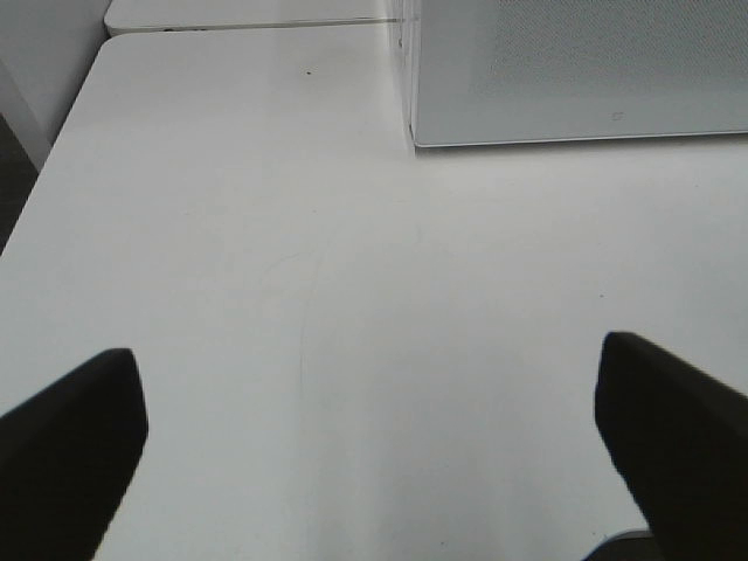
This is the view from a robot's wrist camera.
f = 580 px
### Lining up with the microwave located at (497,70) — what's the left/right and up/down move for the gripper? A rough figure will do. Reply in plain English.
The offset is 107 mm right and 45 mm up.

### What's the depth to the microwave? A rough figure will do. Reply in plain English.
It's about 469 mm away.

